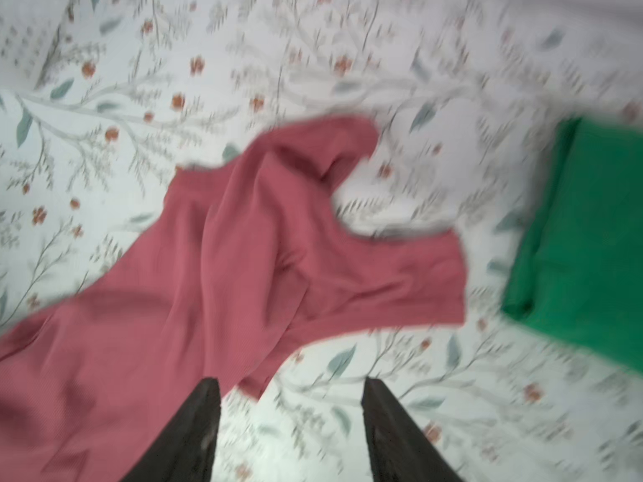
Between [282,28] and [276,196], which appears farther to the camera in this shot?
[282,28]

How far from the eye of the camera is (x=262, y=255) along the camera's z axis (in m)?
0.230

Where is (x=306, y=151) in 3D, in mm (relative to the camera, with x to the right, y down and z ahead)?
(-16, -77, 257)

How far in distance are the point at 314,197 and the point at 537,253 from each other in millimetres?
181

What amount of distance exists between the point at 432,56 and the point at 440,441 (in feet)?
1.067

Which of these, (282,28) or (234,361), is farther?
(282,28)

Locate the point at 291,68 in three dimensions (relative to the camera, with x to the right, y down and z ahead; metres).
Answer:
(-0.031, -0.160, 0.273)

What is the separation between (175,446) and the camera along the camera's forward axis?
62 mm

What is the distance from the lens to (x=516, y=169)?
27.3cm

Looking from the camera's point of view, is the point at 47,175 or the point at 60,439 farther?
the point at 47,175

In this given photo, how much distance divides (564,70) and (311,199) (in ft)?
0.860

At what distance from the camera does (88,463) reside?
0.774 feet

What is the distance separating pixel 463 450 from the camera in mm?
252

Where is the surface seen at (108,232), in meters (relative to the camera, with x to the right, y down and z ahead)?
(-0.211, -0.008, 0.256)

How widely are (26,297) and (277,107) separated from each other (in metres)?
0.305

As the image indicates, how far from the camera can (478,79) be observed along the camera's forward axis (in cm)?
27.8

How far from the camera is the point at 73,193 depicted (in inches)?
10.10

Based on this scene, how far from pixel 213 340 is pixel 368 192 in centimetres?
18.4

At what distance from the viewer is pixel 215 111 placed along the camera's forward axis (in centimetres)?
26.8

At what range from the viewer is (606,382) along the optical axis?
260 mm

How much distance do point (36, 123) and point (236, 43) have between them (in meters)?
0.224
